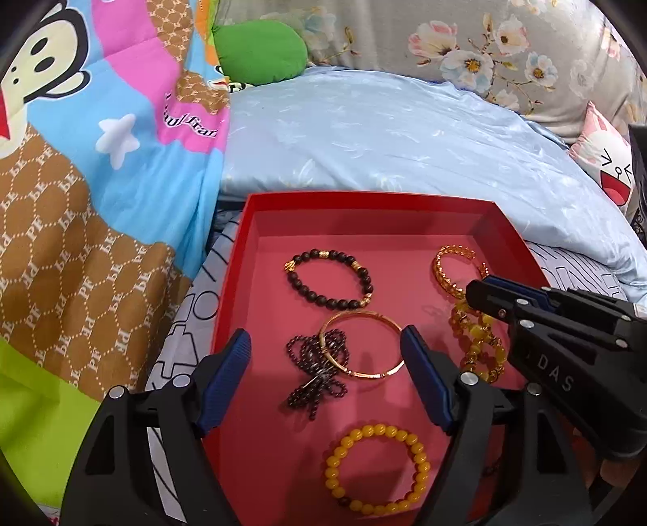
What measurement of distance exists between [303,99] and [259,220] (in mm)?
371

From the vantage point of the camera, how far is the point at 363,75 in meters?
0.662

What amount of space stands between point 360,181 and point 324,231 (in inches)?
2.34

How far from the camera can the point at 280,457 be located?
11.3cm

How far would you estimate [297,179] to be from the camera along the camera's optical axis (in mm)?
229

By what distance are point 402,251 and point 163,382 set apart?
0.227 m

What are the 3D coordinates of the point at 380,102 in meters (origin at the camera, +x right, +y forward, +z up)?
(0.125, 0.450, 0.350)

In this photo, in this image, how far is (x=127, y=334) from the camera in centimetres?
13.8

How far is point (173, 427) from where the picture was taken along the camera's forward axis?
0.051 metres

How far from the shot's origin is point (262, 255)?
21.3 centimetres

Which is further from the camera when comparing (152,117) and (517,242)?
(152,117)

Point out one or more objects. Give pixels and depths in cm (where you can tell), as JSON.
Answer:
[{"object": "cartoon quilt", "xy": [101, 161]}, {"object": "green cushion", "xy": [263, 48]}, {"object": "gold cuff", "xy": [449, 266], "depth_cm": 21.0}, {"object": "dark bead bracelet", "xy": [330, 278]}, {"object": "amber bead bracelet", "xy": [481, 344]}, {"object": "pale blue pillow", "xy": [384, 141], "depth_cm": 29.6}]

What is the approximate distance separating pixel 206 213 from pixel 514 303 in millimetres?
258

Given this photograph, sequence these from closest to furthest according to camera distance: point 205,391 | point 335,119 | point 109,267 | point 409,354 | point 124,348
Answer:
1. point 205,391
2. point 409,354
3. point 124,348
4. point 109,267
5. point 335,119

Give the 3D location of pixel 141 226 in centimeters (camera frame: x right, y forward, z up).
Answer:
(-16.9, 18.5, 3.4)

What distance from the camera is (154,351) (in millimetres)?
158

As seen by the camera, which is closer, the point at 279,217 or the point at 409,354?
the point at 409,354

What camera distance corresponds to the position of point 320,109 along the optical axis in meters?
0.386
